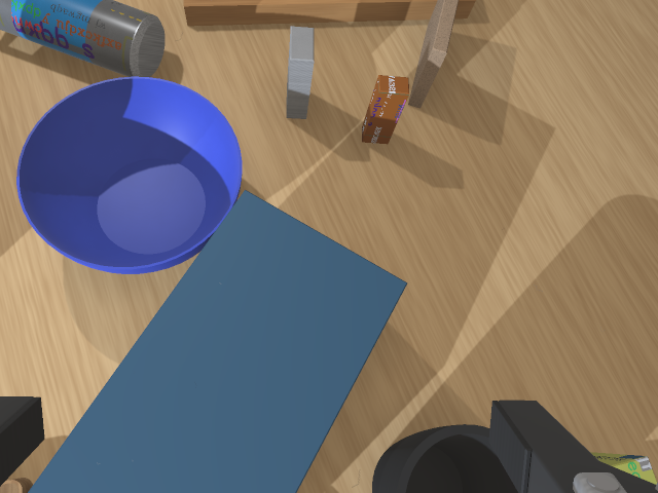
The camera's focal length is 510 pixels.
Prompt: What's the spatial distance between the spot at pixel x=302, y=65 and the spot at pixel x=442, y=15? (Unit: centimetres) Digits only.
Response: 12.3

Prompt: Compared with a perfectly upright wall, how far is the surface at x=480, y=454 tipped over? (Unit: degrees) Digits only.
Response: 4

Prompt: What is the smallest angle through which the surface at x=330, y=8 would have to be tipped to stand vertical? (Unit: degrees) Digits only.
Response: 1

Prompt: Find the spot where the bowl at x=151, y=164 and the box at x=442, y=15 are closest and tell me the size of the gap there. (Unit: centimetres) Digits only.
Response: 16.6

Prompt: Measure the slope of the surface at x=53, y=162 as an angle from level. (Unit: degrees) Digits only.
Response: 67

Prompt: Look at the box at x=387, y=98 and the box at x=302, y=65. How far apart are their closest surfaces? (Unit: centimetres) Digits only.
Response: 4.9

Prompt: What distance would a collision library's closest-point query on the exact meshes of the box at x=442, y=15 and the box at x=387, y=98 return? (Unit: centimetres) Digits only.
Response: 3.3

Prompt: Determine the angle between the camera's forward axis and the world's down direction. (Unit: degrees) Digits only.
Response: 21

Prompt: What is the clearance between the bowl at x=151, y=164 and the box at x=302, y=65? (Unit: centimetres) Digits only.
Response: 6.3

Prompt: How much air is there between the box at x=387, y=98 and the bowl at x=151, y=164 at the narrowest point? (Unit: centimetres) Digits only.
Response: 10.9

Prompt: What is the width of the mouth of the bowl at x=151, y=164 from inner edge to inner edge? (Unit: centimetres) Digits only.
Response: 14.1

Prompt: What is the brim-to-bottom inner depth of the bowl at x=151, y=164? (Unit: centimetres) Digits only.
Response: 6.2

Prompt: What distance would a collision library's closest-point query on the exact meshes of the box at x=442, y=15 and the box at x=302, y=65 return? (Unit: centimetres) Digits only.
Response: 9.1

